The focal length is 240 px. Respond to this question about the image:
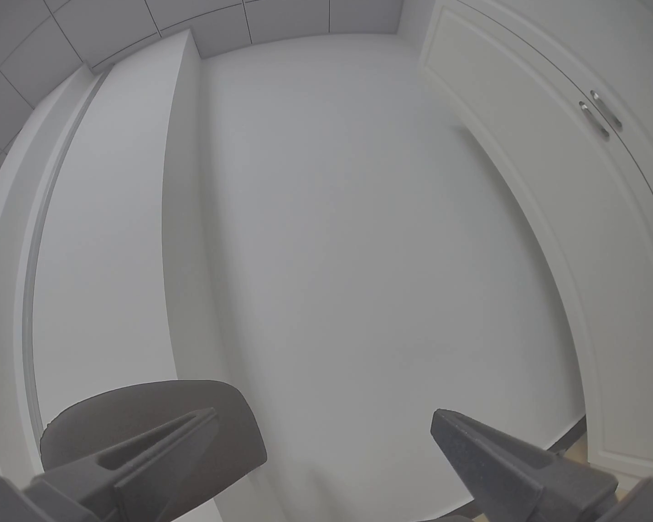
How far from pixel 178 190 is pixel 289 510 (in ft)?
3.518

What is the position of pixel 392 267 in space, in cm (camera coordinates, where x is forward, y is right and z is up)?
(77.9, 22.2, -1.8)

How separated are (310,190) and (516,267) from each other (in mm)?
878

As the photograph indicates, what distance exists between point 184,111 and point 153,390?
107.8 centimetres

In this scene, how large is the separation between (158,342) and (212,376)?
0.617ft

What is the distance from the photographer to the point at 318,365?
658 millimetres

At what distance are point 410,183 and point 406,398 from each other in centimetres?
79.4

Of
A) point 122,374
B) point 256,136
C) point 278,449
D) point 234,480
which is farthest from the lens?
point 256,136

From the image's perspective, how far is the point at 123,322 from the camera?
419 mm

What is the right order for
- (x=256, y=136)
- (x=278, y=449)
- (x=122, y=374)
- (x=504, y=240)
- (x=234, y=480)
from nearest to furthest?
1. (x=234, y=480)
2. (x=122, y=374)
3. (x=278, y=449)
4. (x=504, y=240)
5. (x=256, y=136)

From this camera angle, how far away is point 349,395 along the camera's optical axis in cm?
62.6

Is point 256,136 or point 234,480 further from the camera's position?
point 256,136

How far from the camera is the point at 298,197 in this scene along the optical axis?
87.5 centimetres

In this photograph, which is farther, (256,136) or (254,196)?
(256,136)

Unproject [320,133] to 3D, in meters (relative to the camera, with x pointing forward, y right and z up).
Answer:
(1.008, -0.024, 0.576)

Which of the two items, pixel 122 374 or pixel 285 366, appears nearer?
pixel 122 374

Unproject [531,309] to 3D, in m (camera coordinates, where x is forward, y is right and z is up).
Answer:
(0.736, 0.812, -0.162)

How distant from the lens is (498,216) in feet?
2.897

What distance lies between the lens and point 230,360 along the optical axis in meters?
0.654

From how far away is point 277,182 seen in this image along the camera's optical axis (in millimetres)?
899

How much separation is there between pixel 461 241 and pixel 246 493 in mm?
1007

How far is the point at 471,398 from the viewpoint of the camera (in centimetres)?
61.7

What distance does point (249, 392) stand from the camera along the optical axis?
61.9 centimetres
